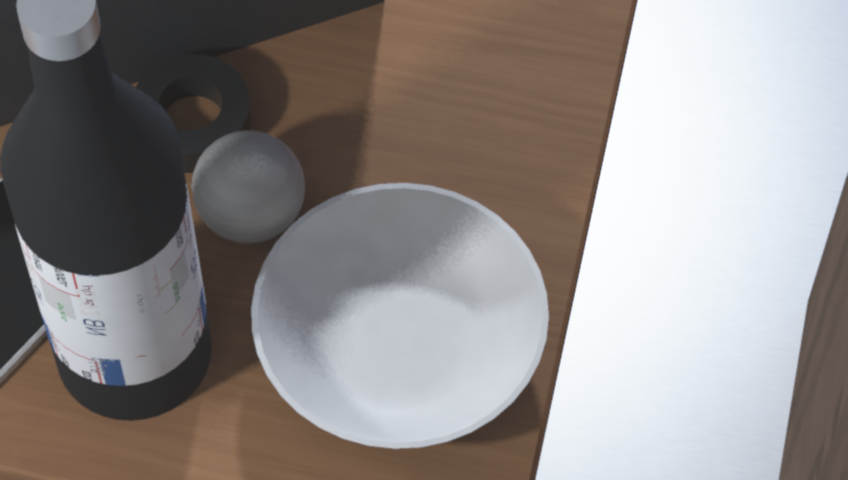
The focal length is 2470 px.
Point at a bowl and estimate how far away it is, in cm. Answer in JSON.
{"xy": [399, 315], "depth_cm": 121.1}
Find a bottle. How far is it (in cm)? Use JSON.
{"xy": [104, 223], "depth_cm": 102.2}
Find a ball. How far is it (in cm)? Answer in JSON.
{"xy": [248, 186], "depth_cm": 119.0}
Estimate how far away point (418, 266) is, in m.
1.224
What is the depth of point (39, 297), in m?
1.111
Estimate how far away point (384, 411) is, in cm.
118.5
